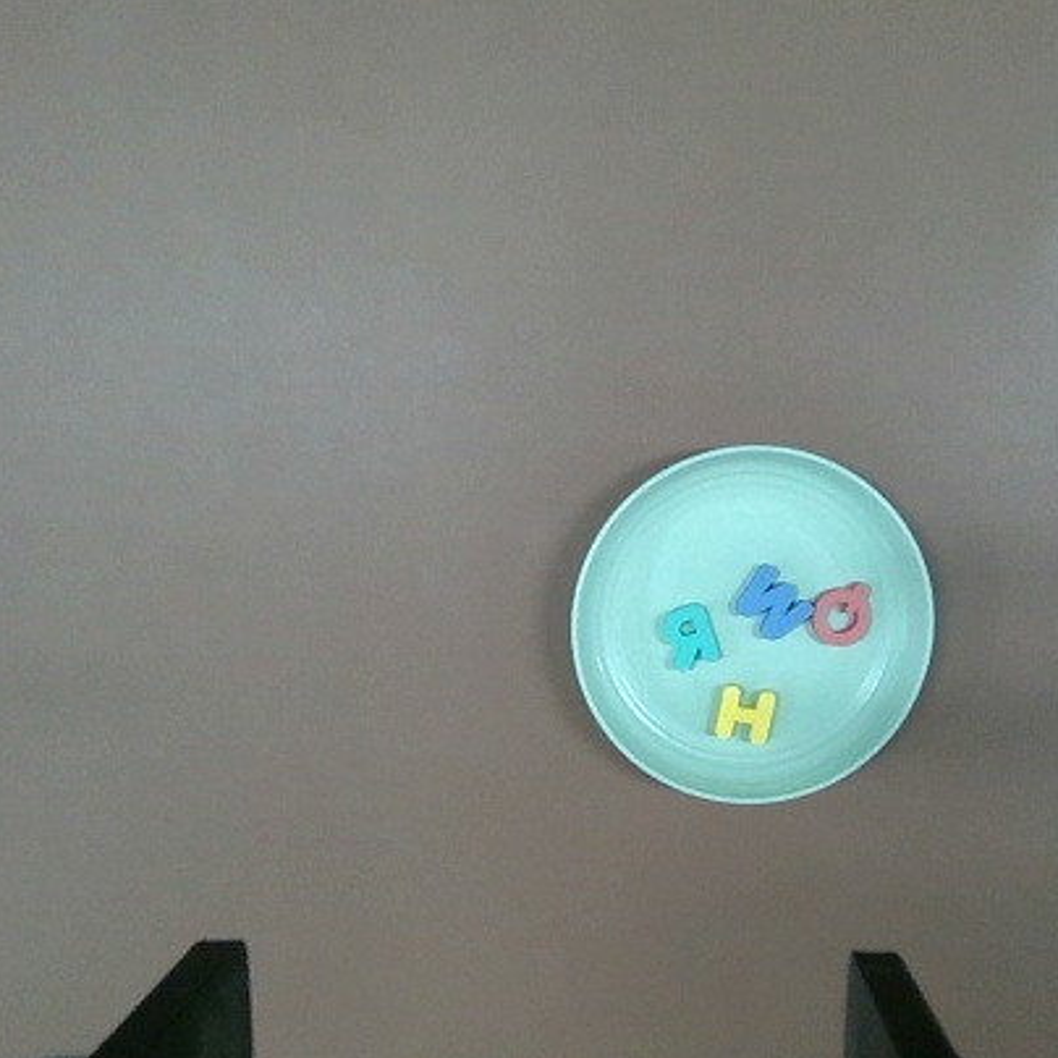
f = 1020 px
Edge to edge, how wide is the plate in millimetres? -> Approximately 200 mm.
